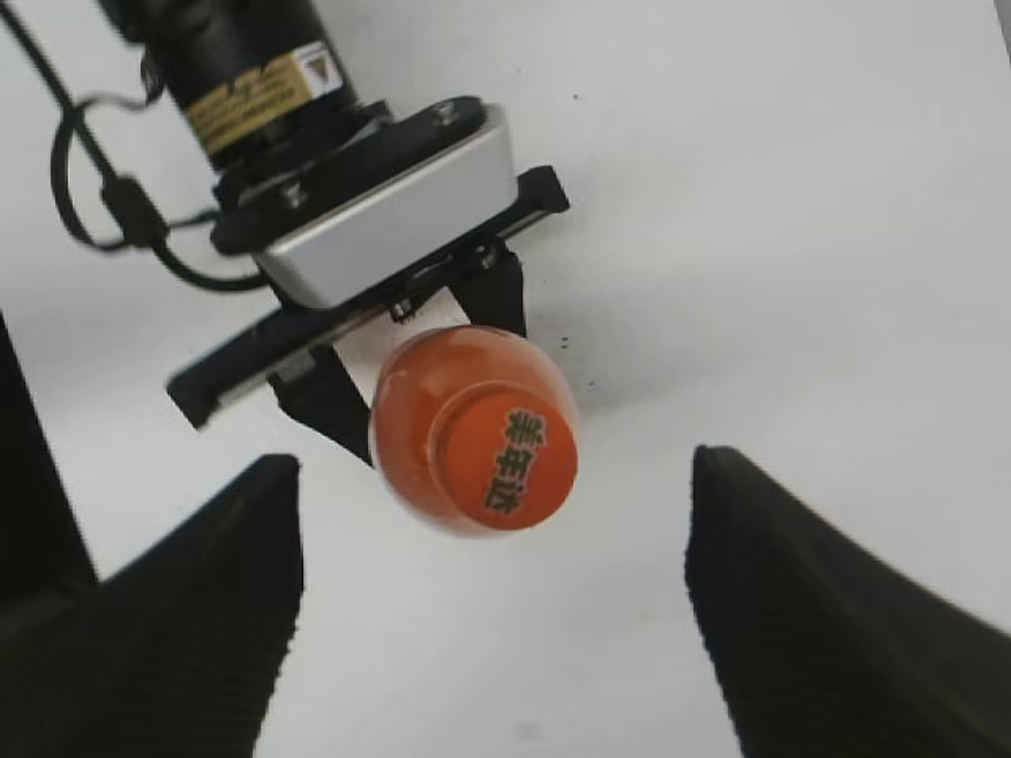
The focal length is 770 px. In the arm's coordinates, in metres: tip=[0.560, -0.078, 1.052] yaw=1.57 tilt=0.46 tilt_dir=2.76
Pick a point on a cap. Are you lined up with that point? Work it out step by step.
Cap: pixel (507, 452)
Going straight down, the gripper lands at: (462, 470)
Error right in the image ~ 0.009 m
Error up in the image ~ 0.004 m
Image right, in the arm's axes = (cos(yaw), sin(yaw)) = (cos(1.57), sin(1.57)) = (0.001, 1.000)
Image up, in the arm's axes = (-sin(yaw), cos(yaw)) = (-1.000, 0.001)
Move = error right * image right + error up * image up = 0.009 * (0.001, 1.000) + 0.004 * (-1.000, 0.001) = (-0.004, 0.009) m
Goal = tip + move = (0.560, -0.078) + (-0.004, 0.009) = (0.556, -0.069) m
Length of the move = sqrt((-0.004)**2 + 0.009**2) = 0.010 m
Lined up (within 0.02 m)? 0.010 < 0.02, so yes
